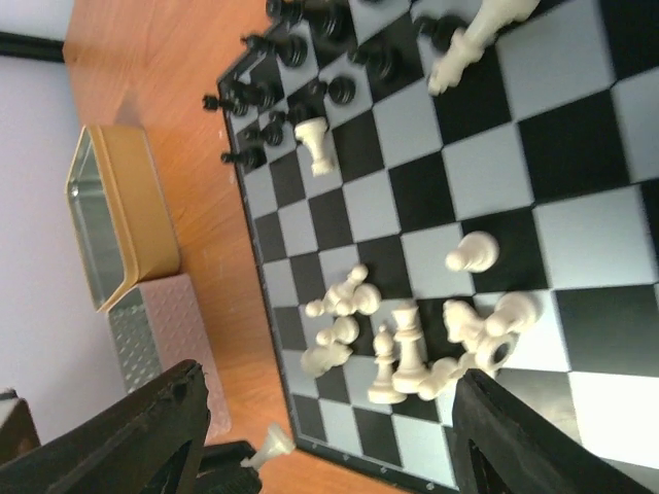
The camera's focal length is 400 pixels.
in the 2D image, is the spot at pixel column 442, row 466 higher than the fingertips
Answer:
nope
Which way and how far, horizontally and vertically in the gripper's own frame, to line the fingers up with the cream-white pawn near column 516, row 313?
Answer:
6.9 cm right, 2.0 cm down
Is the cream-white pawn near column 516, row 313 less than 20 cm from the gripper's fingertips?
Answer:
yep
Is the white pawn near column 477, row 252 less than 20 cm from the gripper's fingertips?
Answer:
yep
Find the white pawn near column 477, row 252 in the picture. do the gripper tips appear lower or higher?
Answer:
lower
